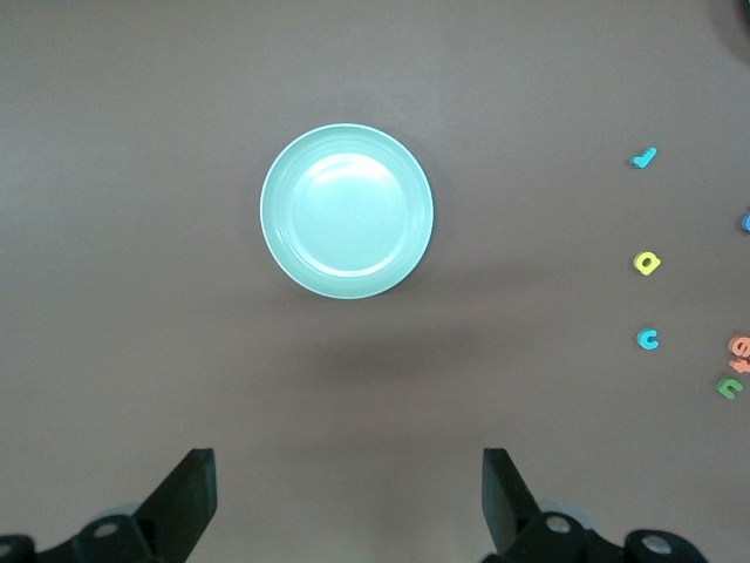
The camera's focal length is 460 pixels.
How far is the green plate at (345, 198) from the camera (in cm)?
51.8
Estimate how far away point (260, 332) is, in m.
0.575
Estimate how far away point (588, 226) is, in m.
0.537
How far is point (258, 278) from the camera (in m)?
0.561
